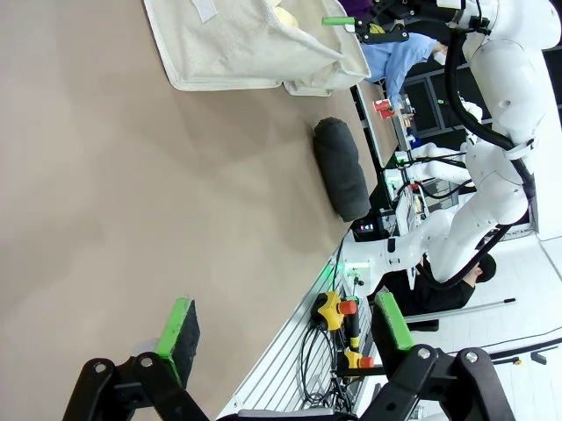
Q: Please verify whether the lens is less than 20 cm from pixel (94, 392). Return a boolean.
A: True
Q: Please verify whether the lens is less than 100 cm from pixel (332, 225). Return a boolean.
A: True
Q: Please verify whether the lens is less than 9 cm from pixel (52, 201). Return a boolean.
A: False
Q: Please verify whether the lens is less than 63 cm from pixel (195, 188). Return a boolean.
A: True
